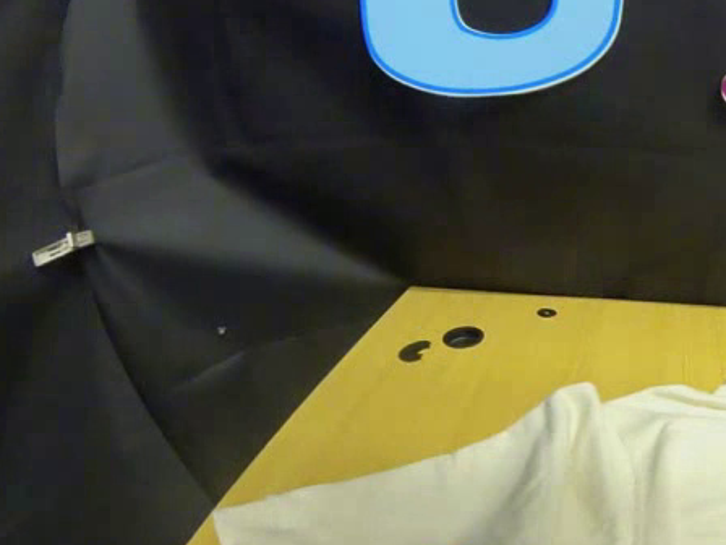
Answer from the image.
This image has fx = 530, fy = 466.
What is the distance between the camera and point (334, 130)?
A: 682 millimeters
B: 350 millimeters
A
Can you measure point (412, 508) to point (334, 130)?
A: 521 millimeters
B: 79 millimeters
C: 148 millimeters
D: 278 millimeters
A
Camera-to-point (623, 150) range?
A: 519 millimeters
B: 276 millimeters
A
